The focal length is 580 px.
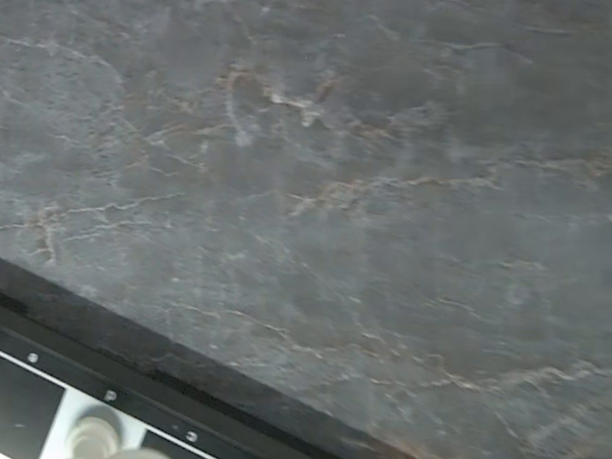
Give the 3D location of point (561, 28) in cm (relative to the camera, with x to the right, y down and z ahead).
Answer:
(8.6, -6.8, 23.7)

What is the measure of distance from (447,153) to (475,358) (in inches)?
2.78

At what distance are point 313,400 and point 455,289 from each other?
6.4cm

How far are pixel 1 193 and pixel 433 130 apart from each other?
0.544 feet

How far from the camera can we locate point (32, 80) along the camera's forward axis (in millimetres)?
204

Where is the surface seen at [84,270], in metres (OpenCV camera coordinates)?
(-0.086, 0.015, 0.212)

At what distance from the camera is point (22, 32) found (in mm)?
202

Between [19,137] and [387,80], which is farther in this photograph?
[387,80]

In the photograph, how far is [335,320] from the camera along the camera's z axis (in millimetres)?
230

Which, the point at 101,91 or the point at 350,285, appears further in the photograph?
the point at 350,285

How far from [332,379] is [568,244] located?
0.095 metres

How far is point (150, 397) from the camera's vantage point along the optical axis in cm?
20.3

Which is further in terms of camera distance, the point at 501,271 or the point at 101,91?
the point at 501,271

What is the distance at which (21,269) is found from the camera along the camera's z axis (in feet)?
0.681

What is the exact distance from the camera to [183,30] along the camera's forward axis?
21.3cm

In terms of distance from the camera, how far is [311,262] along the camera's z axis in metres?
0.227

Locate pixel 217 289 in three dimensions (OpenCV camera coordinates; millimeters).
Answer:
(-35, 21, 222)

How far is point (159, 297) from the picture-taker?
21.8cm

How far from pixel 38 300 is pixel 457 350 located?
0.518ft

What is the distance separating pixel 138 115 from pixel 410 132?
10.1cm

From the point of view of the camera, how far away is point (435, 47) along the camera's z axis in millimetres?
230
